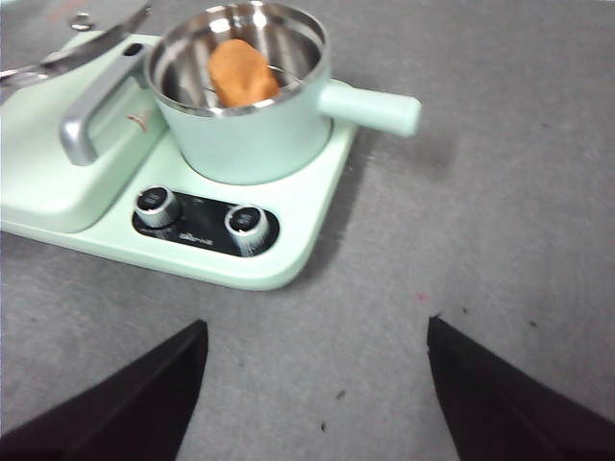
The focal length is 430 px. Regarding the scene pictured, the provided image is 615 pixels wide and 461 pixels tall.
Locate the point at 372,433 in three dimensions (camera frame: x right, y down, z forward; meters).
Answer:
(0.041, 0.149, 0.316)

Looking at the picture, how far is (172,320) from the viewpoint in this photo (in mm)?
382

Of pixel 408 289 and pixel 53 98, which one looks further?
pixel 53 98

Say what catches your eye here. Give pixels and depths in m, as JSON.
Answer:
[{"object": "steamer", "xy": [244, 116], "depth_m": 0.331}]

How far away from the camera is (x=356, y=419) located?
12.68 inches

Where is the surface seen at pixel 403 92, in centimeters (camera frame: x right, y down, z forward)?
(10.8, -16.9, 53.5)

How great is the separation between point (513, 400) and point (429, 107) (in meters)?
0.482

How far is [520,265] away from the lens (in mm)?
383

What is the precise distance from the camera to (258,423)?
327mm

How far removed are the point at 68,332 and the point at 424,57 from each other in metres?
0.518

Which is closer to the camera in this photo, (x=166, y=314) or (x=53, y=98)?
(x=166, y=314)

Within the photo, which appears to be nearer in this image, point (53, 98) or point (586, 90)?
point (53, 98)

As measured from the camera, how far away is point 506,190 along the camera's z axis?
43.3cm

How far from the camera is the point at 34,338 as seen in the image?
0.384 meters

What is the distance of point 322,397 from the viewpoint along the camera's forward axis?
13.13 inches

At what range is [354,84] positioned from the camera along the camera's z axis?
0.554 m

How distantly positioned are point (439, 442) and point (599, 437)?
27.3 cm

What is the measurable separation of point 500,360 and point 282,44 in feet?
1.239
